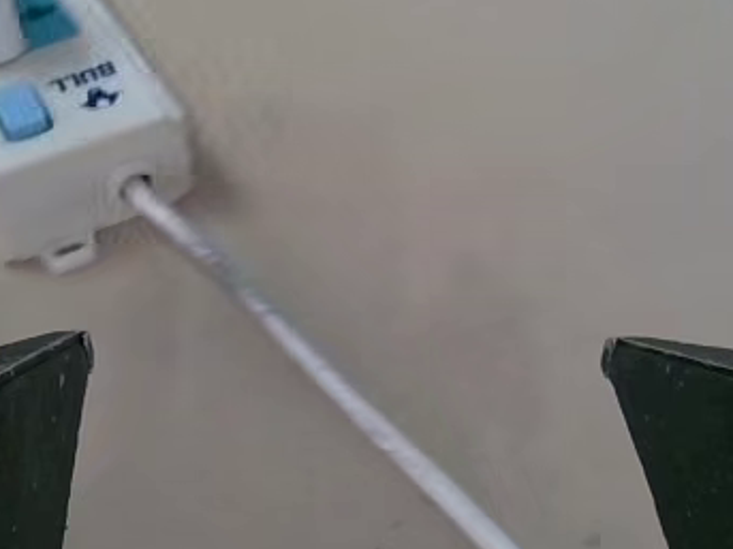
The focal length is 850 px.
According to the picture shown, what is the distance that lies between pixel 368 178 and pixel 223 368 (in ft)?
0.27

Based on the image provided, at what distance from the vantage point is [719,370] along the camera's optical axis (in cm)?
8.3

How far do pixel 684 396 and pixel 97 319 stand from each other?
16.7 centimetres

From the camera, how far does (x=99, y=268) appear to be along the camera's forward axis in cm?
23.0

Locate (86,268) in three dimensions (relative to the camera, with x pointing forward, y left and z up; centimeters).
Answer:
(22.9, 7.8, 0.2)

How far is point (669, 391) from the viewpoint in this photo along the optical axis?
0.09 metres

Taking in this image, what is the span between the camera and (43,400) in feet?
0.27

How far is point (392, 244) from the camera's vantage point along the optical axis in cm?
24.8

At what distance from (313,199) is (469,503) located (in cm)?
10.4

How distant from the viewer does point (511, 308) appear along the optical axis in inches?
9.41

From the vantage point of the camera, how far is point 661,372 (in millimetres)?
95

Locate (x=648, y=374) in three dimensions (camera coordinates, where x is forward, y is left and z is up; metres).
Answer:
(0.099, -0.032, -0.011)

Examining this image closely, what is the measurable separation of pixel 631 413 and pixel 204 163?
183 mm

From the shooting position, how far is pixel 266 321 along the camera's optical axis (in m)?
0.23

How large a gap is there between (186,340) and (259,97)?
3.93 inches

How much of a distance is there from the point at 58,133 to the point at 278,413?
3.55 inches

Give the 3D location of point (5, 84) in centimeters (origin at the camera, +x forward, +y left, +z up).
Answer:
(21.6, 9.6, 5.1)

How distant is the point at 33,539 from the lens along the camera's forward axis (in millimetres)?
77
